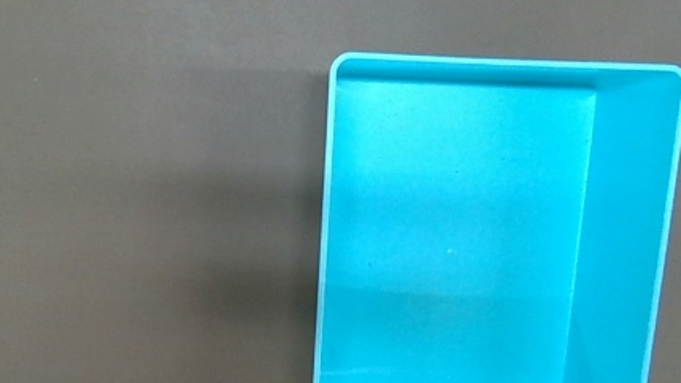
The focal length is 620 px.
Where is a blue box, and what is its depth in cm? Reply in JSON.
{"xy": [499, 189], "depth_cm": 52.5}
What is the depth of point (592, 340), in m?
0.51
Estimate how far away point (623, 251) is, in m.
0.47
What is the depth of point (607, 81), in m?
0.47
